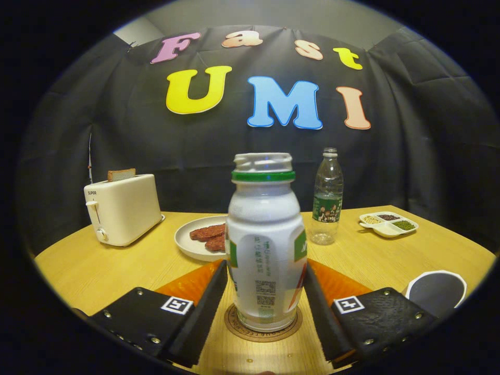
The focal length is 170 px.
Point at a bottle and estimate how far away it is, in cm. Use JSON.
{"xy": [265, 235], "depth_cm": 9.0}
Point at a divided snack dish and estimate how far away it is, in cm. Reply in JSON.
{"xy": [384, 228], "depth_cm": 33.1}
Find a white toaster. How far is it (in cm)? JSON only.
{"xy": [122, 201], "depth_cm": 24.8}
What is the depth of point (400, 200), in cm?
73.0
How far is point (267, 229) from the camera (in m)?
0.090
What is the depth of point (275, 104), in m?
0.600
